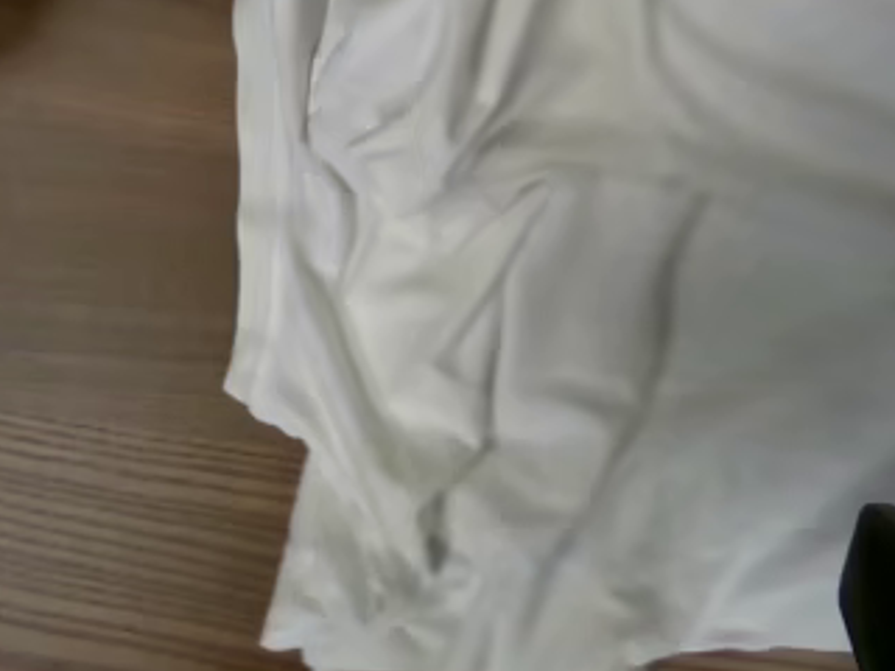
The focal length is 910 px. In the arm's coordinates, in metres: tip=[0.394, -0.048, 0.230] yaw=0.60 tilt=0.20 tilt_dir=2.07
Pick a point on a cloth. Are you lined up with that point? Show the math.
Cloth: at (776, 127)
Where the gripper would land: (396, 151)
Offset right in the image ≈ 0.141 m
Offset up in the image ≈ 0.010 m
Image right, in the arm's axes = (cos(yaw), sin(yaw)) = (cos(0.60), sin(0.60)) = (0.825, 0.565)
Image up, in the arm's axes = (-sin(yaw), cos(yaw)) = (-0.565, 0.825)
Move = offset right * image right + offset up * image up = 0.141 * (0.825, 0.565) + 0.010 * (-0.565, 0.825) = (0.111, 0.088) m
Goal = tip + move = (0.394, -0.048) + (0.111, 0.088) = (0.505, 0.040) m
Distance to move = sqrt(0.111^2 + 0.088^2) = 0.142 m
Lined up (within 0.02 m)? 0.142 >= 0.02, so no
